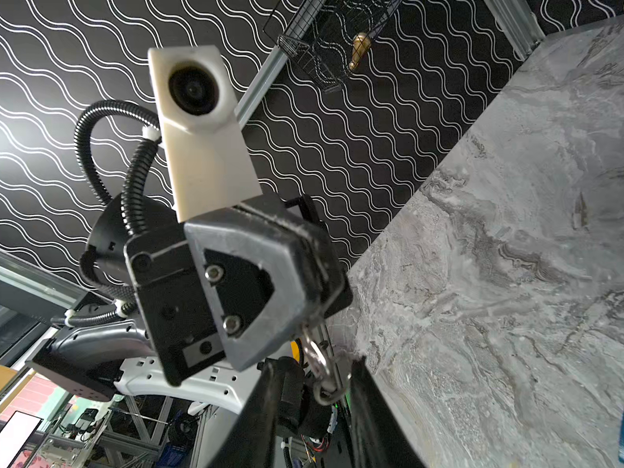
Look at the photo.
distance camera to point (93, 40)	0.443 meters
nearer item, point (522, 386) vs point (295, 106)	point (522, 386)
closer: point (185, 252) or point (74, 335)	point (185, 252)
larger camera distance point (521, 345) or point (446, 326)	point (446, 326)
